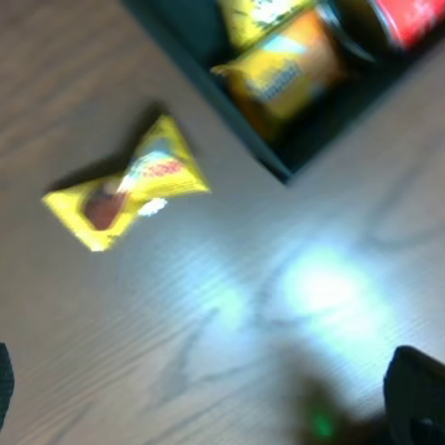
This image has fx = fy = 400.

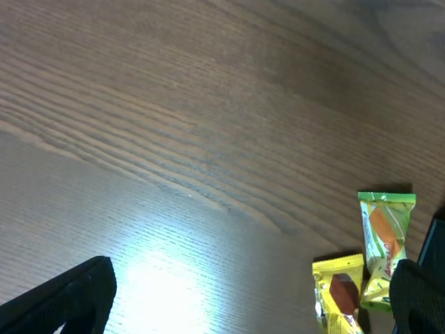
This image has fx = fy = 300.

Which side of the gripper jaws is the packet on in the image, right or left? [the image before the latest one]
Left.
